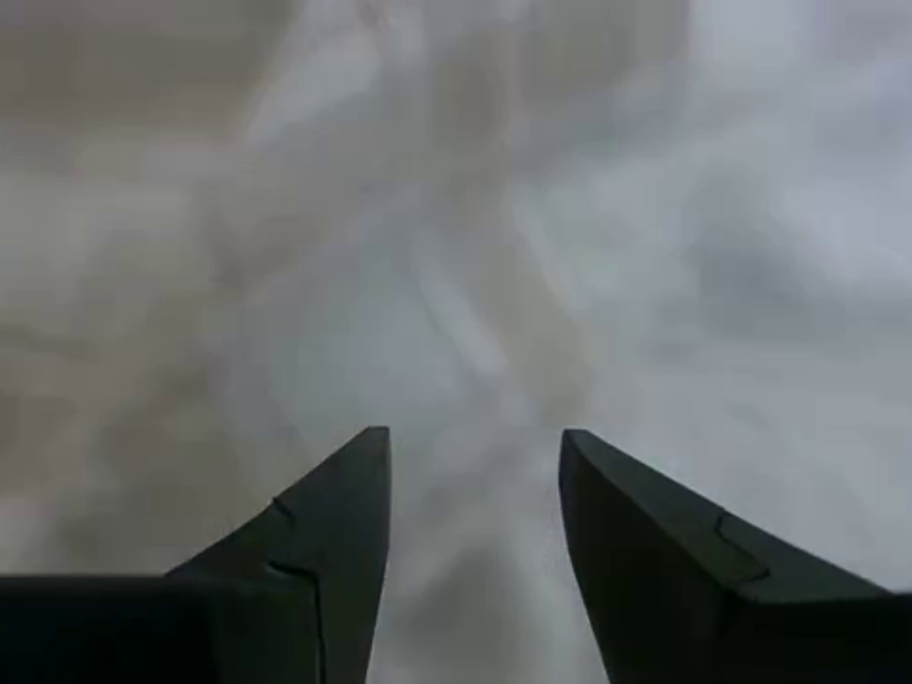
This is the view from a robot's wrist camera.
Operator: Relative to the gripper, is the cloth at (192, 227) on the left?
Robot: Yes
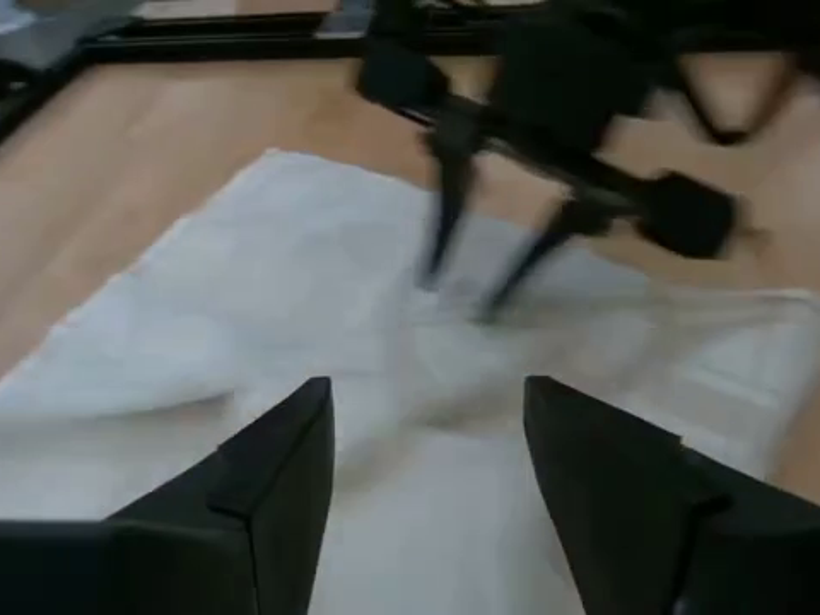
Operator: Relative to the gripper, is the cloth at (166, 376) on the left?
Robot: Yes
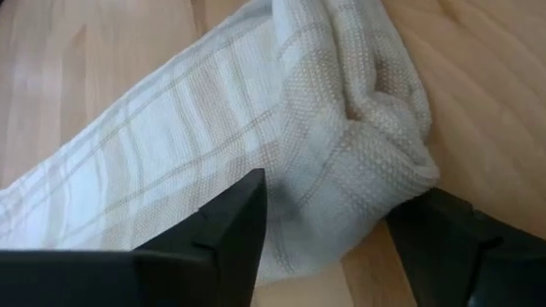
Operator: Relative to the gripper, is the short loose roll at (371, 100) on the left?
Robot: No
